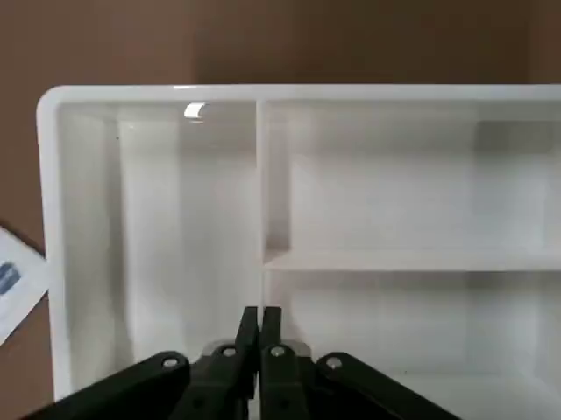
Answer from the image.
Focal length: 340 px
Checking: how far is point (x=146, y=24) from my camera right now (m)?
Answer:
0.243 meters.
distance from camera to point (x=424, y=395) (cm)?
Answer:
18.0 centimeters.
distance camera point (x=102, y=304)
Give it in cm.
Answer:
16.8 centimeters.
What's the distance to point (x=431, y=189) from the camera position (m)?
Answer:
0.176 meters.
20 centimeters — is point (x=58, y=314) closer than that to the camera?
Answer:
Yes.
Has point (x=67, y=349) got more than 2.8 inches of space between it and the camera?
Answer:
Yes.
